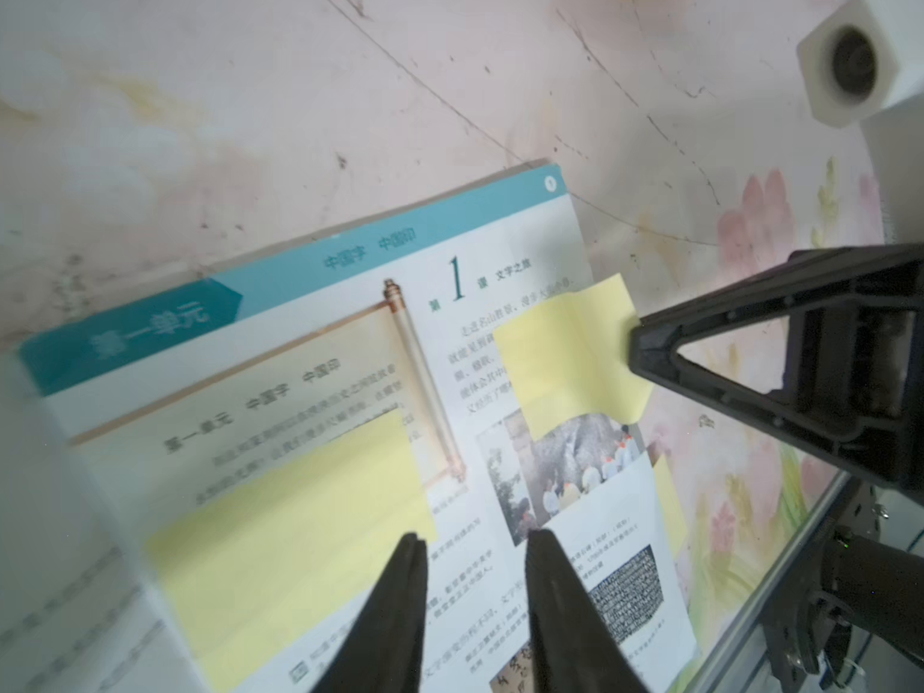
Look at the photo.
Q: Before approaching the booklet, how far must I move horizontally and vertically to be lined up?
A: For the TCP to aim directly at the booklet, the required in-plane correction is 5.9 cm to the left and 1.0 cm up.
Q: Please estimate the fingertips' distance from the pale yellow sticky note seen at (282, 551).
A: The separation between the fingertips and the pale yellow sticky note seen at (282, 551) measures 6.9 cm.
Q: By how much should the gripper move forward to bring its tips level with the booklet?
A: The forward offset of the booklet from the gripper's fingertips along the tool axis is 3.7 cm.
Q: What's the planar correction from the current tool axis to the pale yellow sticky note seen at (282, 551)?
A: The in-plane displacement from the gripper axis to the pale yellow sticky note seen at (282, 551) amounts to 6.1 cm to the left and 2.6 cm down.
